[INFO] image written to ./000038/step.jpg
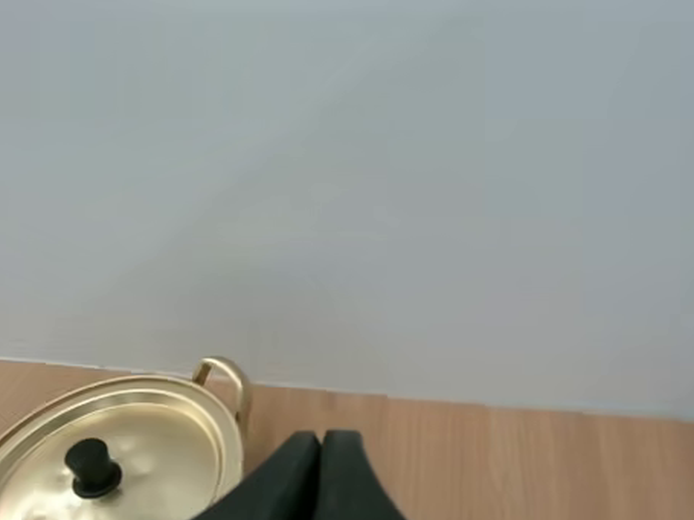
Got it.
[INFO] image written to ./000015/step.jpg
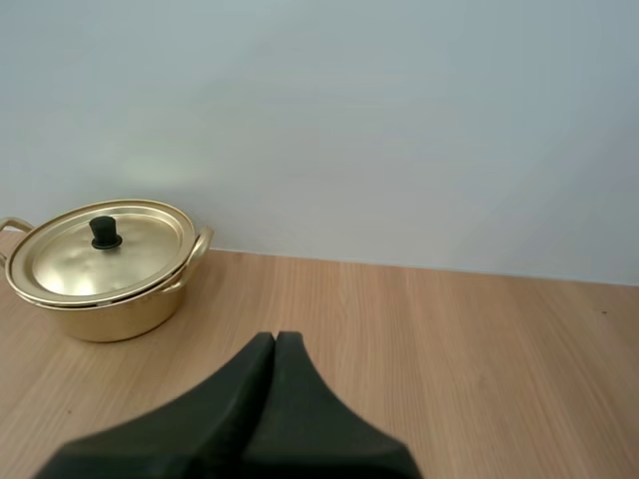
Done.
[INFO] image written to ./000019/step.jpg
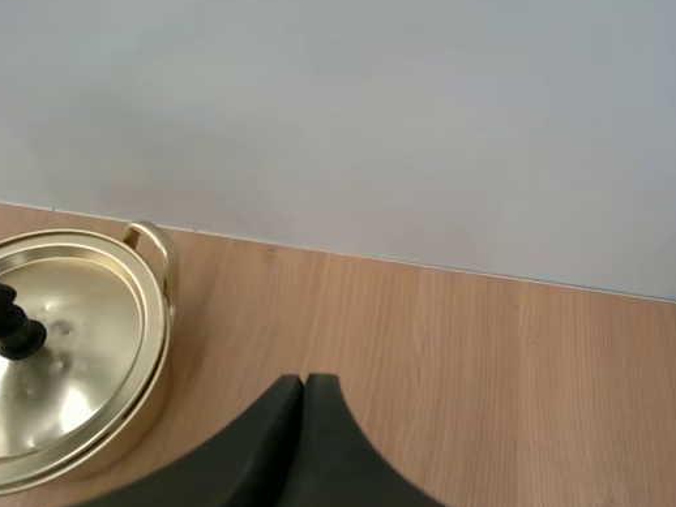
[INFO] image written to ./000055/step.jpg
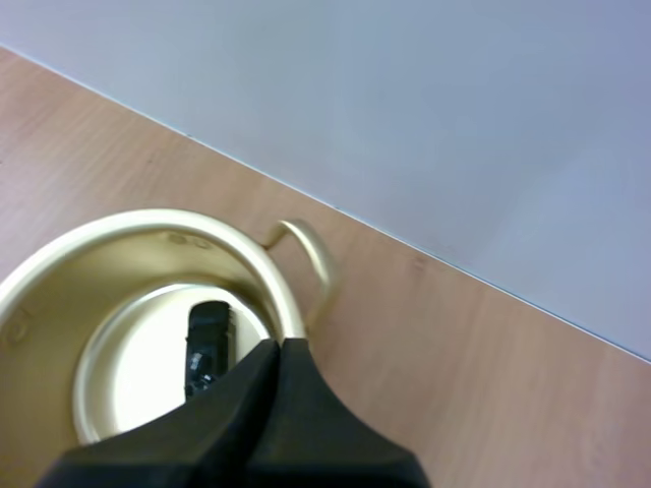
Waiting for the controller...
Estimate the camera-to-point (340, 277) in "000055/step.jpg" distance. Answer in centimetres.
The depth is 27.5 cm.
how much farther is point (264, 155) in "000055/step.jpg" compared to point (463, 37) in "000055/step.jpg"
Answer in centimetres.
Roughly 15.3 cm.
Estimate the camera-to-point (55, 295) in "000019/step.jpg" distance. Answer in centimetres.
Looks like 34.5 cm.
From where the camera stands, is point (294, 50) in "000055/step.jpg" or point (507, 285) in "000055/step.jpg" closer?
Going with point (294, 50) in "000055/step.jpg".
